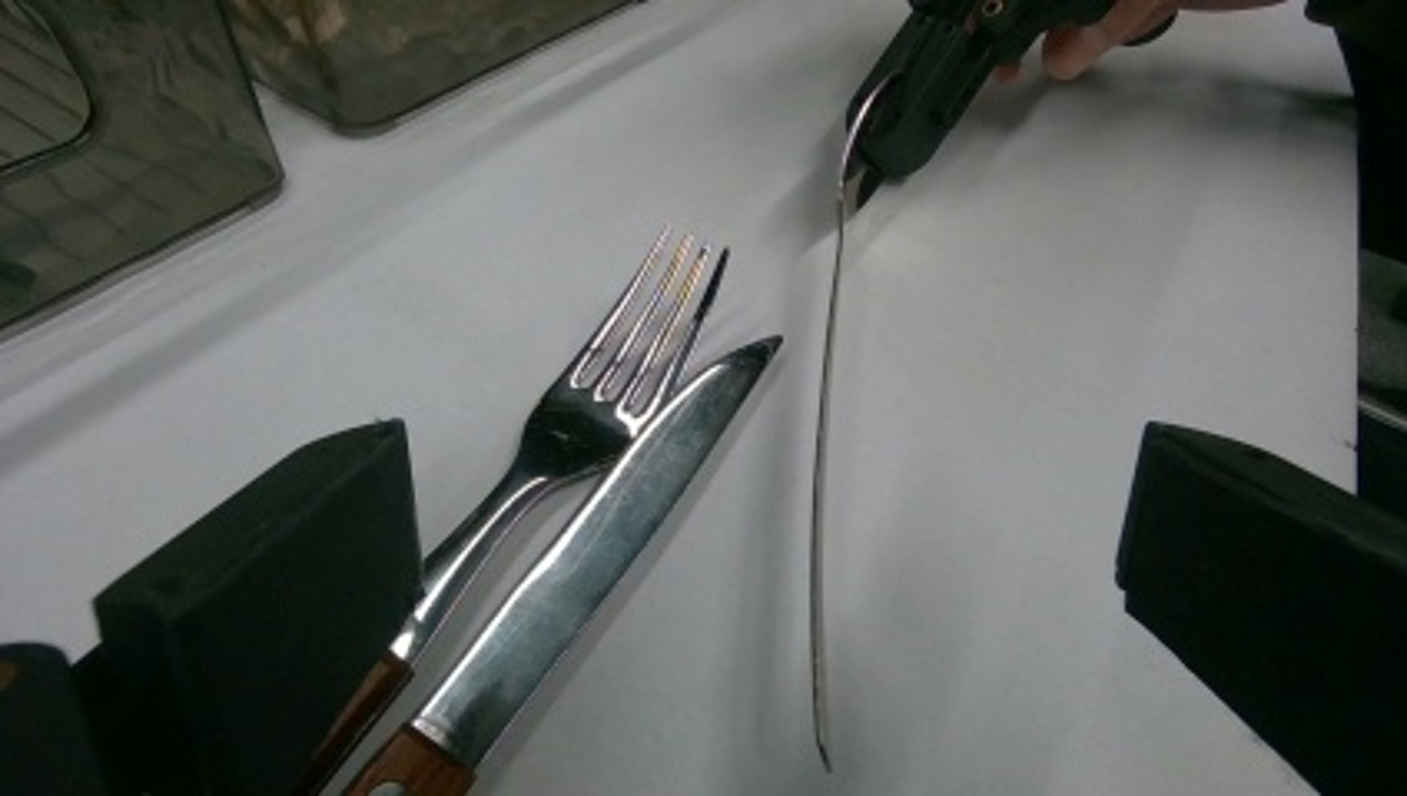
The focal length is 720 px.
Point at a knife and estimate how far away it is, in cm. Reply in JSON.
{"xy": [443, 741], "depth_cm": 10.8}
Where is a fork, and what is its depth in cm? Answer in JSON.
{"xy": [612, 389], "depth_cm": 15.9}
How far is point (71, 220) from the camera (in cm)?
14.7
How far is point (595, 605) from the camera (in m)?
0.13
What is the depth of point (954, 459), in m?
0.16
